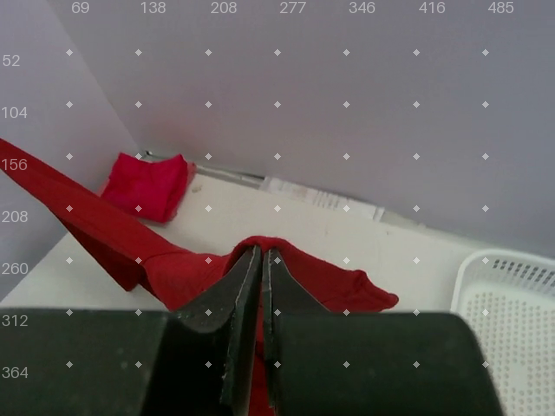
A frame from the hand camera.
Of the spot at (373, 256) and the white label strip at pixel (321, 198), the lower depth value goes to the spot at (373, 256).
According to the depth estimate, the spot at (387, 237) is twenty-nine inches from the camera.
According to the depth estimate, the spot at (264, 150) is thirty-three inches from the camera.
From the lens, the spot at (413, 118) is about twenty-three inches away.
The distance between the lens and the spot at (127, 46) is thirty inches.
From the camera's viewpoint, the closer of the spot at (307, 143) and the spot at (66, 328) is the spot at (66, 328).
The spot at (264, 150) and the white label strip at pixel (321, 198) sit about seven inches from each other.
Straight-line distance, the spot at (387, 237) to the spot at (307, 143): eleven inches.
